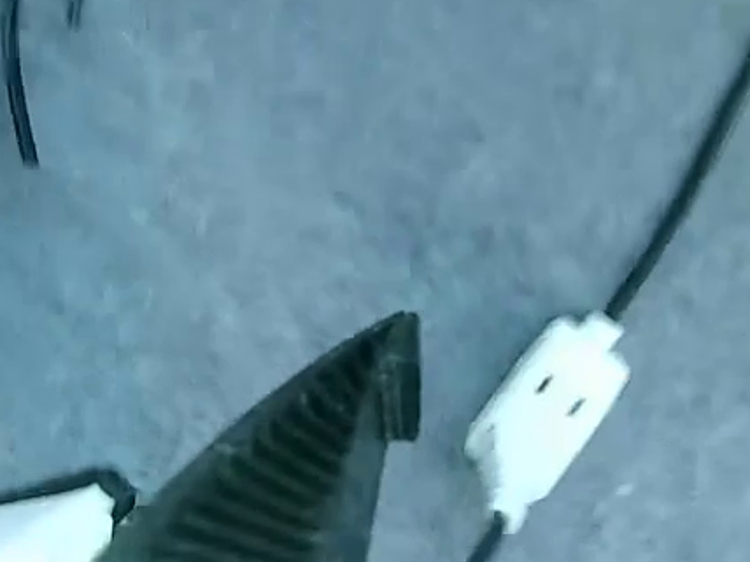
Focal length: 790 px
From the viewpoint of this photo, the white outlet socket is 9.3in away.
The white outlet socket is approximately 1.2in in width.
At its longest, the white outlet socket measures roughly 2.6in.
